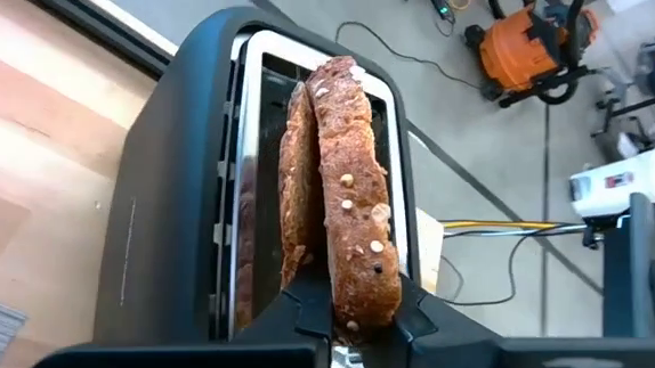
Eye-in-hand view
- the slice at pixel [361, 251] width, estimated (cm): 1.4
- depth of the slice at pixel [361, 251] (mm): 74
